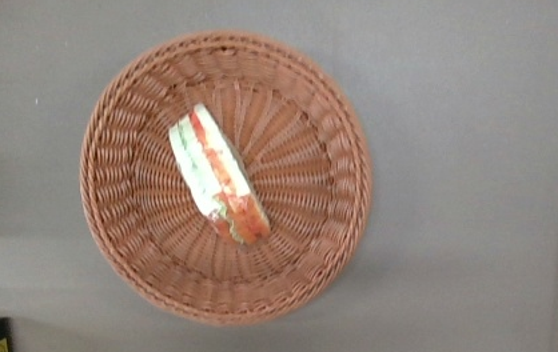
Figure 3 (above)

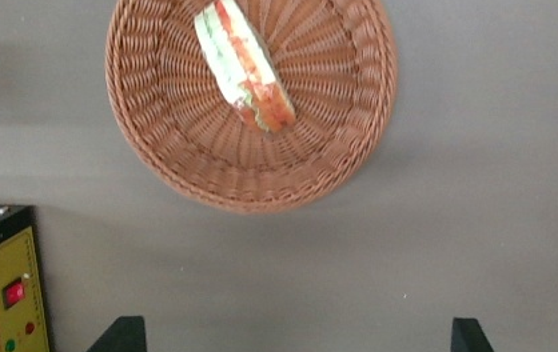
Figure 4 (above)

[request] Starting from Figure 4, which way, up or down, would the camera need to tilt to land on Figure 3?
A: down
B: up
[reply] B
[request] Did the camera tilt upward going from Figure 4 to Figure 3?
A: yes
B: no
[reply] A
